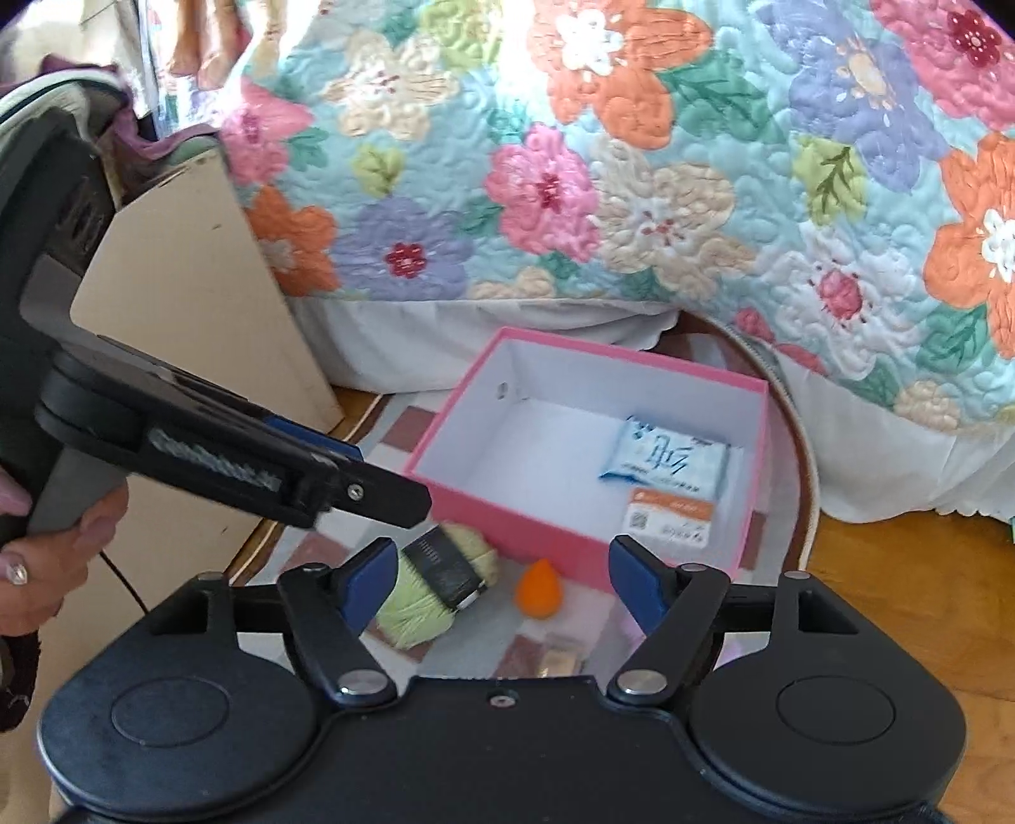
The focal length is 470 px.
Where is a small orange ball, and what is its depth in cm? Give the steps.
Location: (537, 593)
Edges: (517, 607), (559, 578)
Span in the image = √((559 − 517)² + (607 − 578)²) = 51 px
Physical span ≈ 4.3 cm
Depth = focal length × physical span ÷ span in the image = 470 × 4.3 ÷ 51 = 39.6 cm
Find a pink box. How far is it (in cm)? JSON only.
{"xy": [512, 459], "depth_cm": 51.3}
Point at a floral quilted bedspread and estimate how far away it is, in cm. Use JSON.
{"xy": [801, 173], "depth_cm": 23.5}
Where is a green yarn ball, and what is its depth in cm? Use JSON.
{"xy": [413, 616], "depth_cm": 35.6}
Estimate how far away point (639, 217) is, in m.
0.356
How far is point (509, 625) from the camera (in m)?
0.400
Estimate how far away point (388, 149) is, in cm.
41.6
